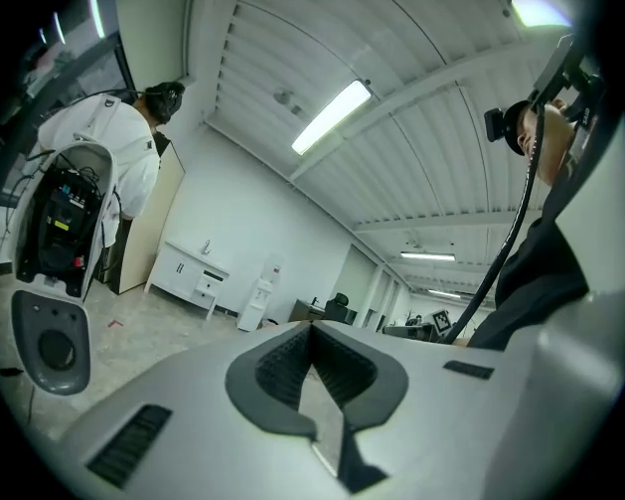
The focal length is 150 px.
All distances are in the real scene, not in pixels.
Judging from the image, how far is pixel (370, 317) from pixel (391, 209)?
About 12.5 ft.
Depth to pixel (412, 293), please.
About 15.7 ft.
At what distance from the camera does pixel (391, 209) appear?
About 8.5 ft.
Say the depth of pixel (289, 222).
About 9.8 ft.
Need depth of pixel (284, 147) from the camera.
About 7.5 ft.
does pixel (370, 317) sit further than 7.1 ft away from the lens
Yes.
